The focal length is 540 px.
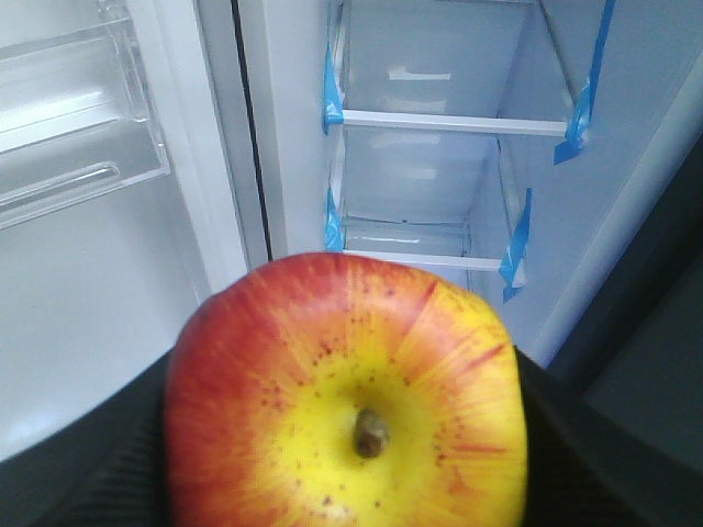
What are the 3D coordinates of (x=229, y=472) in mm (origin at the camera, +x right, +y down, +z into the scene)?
(-16, 30, 72)

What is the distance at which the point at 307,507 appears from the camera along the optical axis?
6.1cm

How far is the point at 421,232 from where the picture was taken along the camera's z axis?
1209 millimetres

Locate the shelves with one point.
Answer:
(450, 122)

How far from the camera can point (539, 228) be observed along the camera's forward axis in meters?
0.73

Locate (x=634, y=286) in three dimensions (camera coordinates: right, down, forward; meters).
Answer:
(0.275, 0.039, 0.537)

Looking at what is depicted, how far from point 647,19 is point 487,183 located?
543 mm

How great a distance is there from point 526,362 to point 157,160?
0.782 feet

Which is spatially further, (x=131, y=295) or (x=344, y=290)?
(x=131, y=295)

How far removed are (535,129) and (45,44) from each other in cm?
47.4

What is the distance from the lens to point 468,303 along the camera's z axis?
0.10 metres

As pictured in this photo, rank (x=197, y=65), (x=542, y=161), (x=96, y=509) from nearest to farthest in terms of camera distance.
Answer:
(x=96, y=509), (x=197, y=65), (x=542, y=161)

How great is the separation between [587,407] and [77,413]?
0.52 m

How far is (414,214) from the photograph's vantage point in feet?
3.91

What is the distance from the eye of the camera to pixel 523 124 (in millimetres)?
601

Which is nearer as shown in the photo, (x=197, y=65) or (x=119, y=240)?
(x=197, y=65)

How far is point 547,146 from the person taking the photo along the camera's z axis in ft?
2.38

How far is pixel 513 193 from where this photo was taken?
2.775ft
